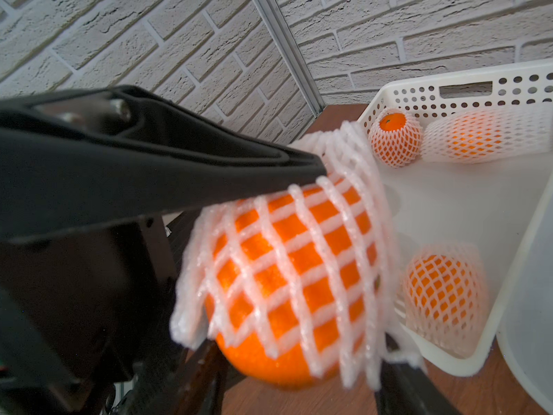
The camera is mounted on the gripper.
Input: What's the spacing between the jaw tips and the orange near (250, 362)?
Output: 40 millimetres.
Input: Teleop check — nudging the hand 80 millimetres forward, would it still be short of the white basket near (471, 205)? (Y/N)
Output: Y.
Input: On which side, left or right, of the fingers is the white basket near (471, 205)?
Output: Right.
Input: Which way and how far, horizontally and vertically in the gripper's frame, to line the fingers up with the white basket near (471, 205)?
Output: 213 millimetres right, then 44 millimetres down.
